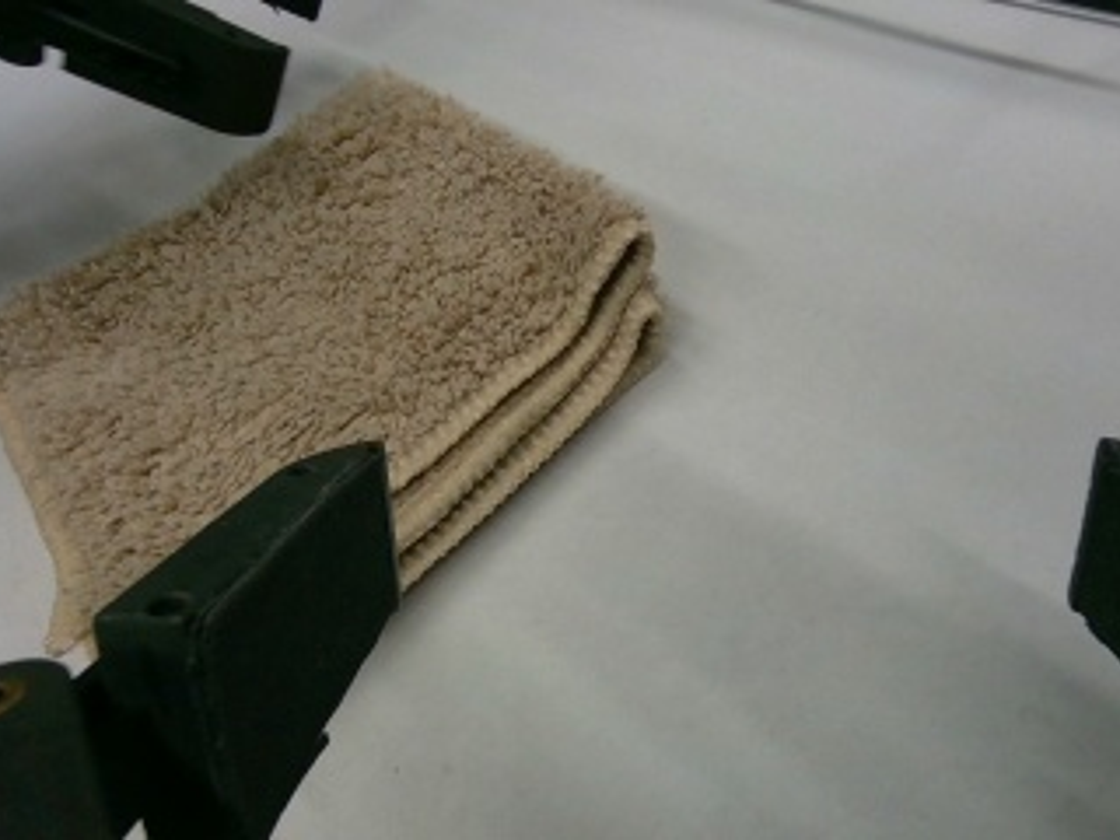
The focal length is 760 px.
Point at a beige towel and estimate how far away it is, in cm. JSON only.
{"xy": [393, 295], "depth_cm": 16.2}
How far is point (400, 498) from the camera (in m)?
0.139
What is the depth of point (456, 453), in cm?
14.2
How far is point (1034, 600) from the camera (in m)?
0.118
